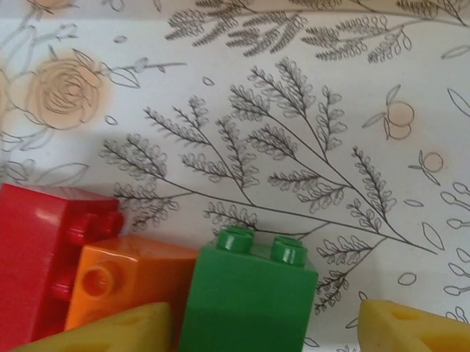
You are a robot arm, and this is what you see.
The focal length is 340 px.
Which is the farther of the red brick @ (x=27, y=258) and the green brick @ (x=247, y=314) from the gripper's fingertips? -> red brick
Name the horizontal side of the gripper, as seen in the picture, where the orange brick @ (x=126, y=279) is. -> left
